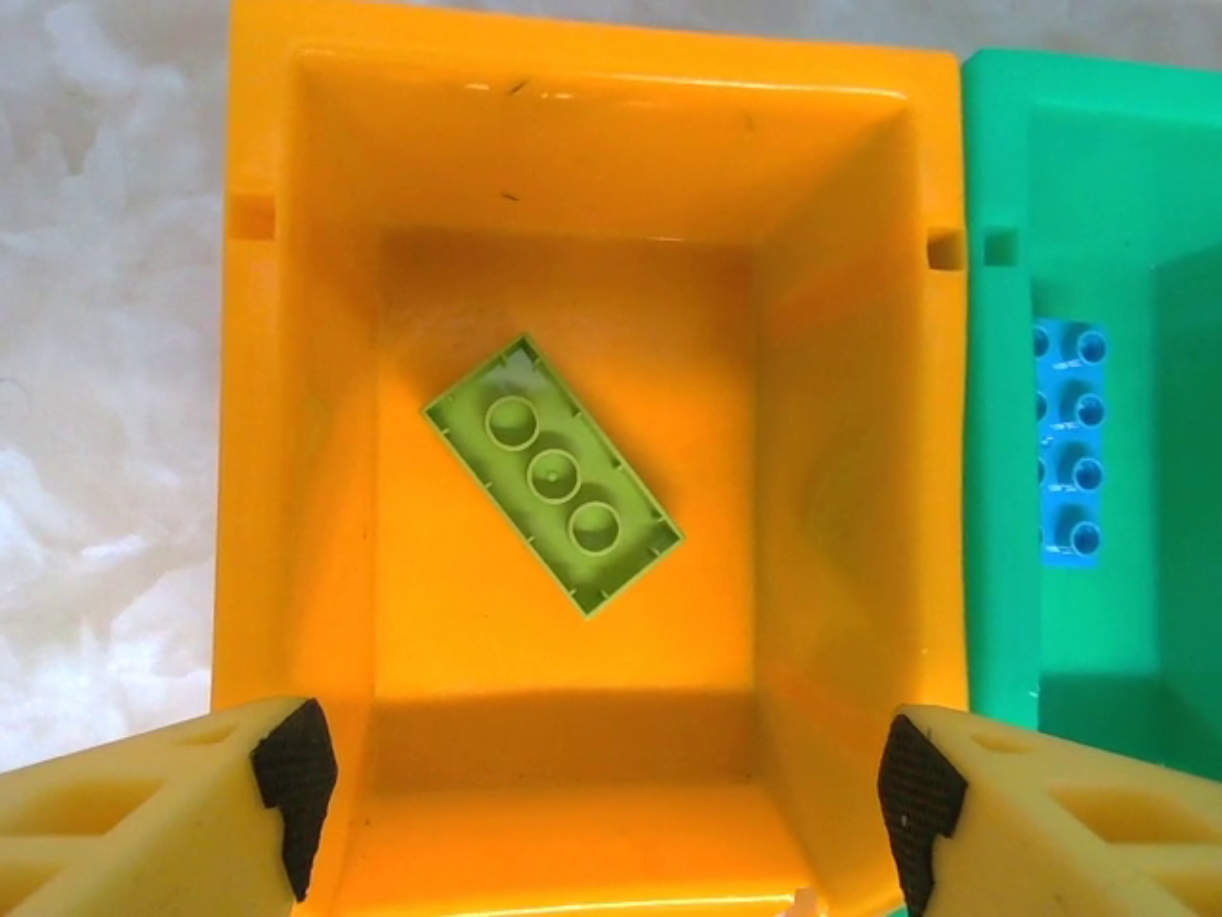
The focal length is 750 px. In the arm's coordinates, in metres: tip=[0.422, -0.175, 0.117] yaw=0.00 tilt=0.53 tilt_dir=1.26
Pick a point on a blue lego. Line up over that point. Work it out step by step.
Blue lego: at (1070, 446)
Going straight down, the gripper lands at: (535, 616)
Offset right in the image ≈ 0.134 m
Offset up in the image ≈ 0.044 m
Image right, in the arm's axes = (cos(yaw), sin(yaw)) = (cos(0.00), sin(0.00)) = (1.000, 0.000)
Image up, in the arm's axes = (-sin(yaw), cos(yaw)) = (0.000, 1.000)
Move = offset right · image right + offset up · image up = 0.134 · (1.000, 0.000) + 0.044 · (0.000, 1.000) = (0.134, 0.044) m
New position = tip + move = (0.422, -0.175) + (0.134, 0.044) = (0.556, -0.131) m
Length of the move = √(0.134² + 0.044²) = 0.141 m
Lined up before the move (within 0.02 m)? 0.141 ≥ 0.02, so no
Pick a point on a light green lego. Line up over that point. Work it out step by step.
Light green lego: at (550, 476)
Going straight down, the gripper lands at: (535, 616)
Offset right in the image ≈ 0.003 m
Offset up in the image ≈ 0.036 m
Image right, in the arm's axes = (cos(yaw), sin(yaw)) = (cos(0.00), sin(0.00)) = (1.000, 0.000)
Image up, in the arm's axes = (-sin(yaw), cos(yaw)) = (0.000, 1.000)
Move = offset right · image right + offset up · image up = 0.003 · (1.000, 0.000) + 0.036 · (0.000, 1.000) = (0.003, 0.036) m
New position = tip + move = (0.422, -0.175) + (0.003, 0.036) = (0.425, -0.139) m
Length of the move = √(0.003² + 0.036²) = 0.036 m
Lined up before the move (within 0.02 m)? 0.036 ≥ 0.02, so no
